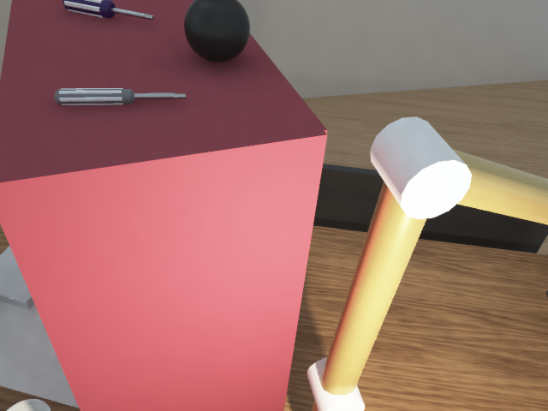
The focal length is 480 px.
Query: What depth does the camera see pixel (329, 360) at (mm)? No need to be exact.
Result: That's 574 millimetres.
Query: Compared with the ball @ (217, 29), is the screwdriver @ (100, 8) closer to the camera? Return a boolean.
Result: false
Query: Check whether the distance from the camera to pixel (13, 410) exceeds 300 millimetres. Return a boolean.
Result: true
Query: In this image, which is closer: pixel (11, 198) or pixel (258, 255)?
Result: Closer: pixel (11, 198)
Query: Can you tell me which is farther away, pixel (100, 102) or pixel (35, 390)?
Result: Pixel (35, 390) sits farther back.
Query: What's the range from the camera to pixel (140, 26) (mm)? No need to be exact.
Result: Around 562 millimetres.
Query: Straight-line distance, the ball @ (217, 29) to the screwdriver @ (100, 8) (mm)? No need to be exact.
Result: Around 194 millimetres, point to point.
